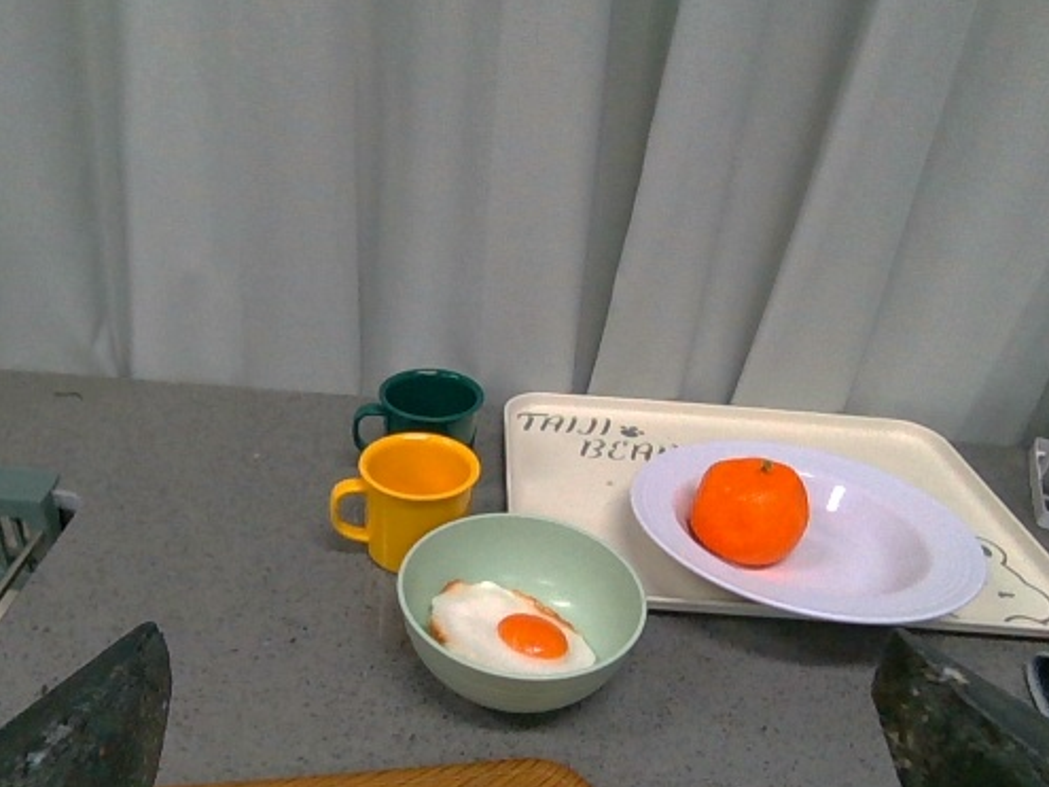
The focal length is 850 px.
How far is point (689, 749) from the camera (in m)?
0.439
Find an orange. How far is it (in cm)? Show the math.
Position in the image: (751, 510)
Edge pixels: (696, 492), (804, 528)
Size in pixels = √((804 - 696)² + (528 - 492)²) = 114 px
Actual size ≈ 7.1 cm
Depth = focal length · actual size / size in pixels = 850 · 7.1 / 114 = 52.9 cm
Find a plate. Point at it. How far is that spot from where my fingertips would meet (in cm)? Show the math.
Where the fingertips would meet: at (522, 654), depth ≈ 10.2 cm
Plate: at (884, 556), depth ≈ 58.5 cm
Ahead = object depth - fingertip depth = 58.5 - 10.2 = 48.3 cm
Right of the fingertips ≈ 30.1 cm
Down from the fingertips ≈ 2.1 cm
Straight-line distance = √(ahead² + right² + down²) = √(48.3² + 30.1² + 2.1²) = 57.0 cm
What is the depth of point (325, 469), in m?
0.653
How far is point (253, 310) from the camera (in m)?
0.721
